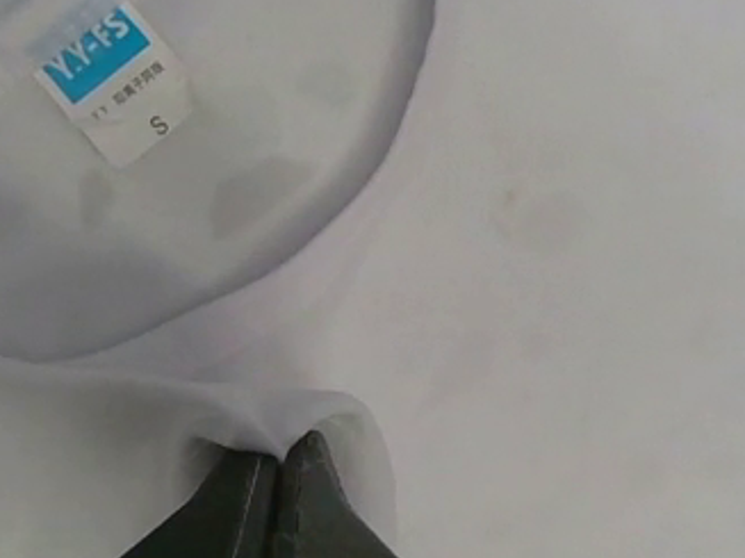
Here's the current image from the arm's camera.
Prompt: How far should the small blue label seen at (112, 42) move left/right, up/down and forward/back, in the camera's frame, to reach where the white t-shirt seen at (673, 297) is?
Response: Right by 5.7 inches; down by 2.1 inches; forward by 2.9 inches.

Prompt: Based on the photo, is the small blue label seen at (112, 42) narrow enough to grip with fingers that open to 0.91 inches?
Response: Yep.

